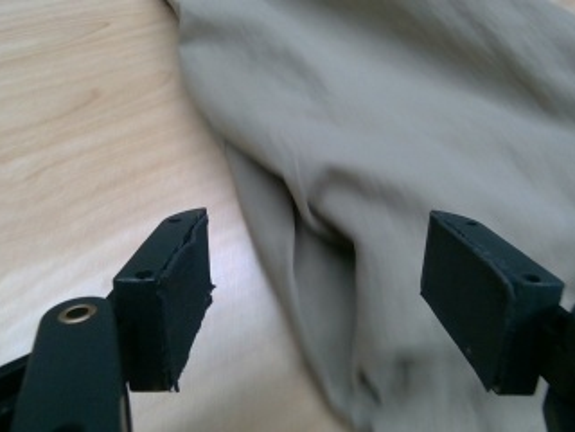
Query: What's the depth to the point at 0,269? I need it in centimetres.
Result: roughly 15.6 cm
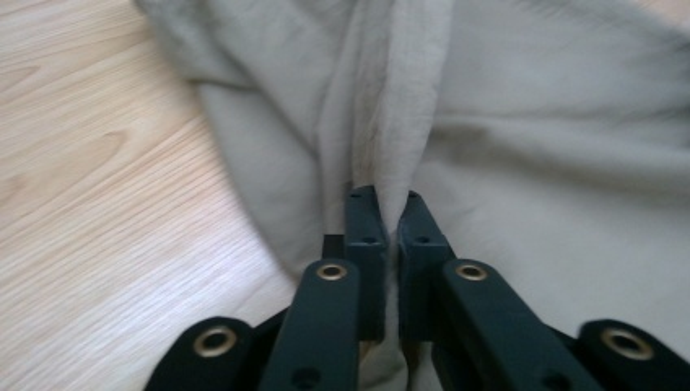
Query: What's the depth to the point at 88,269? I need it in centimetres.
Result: roughly 13.0 cm
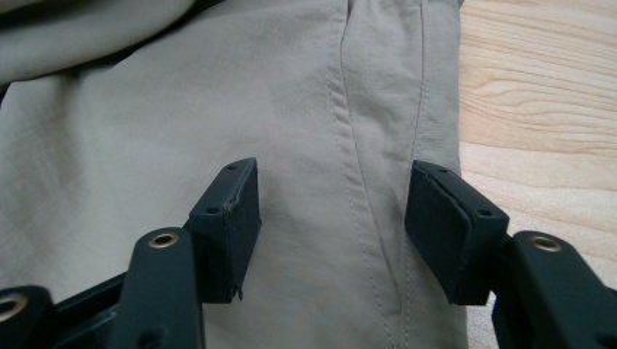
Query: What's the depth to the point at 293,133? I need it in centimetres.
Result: roughly 10.7 cm
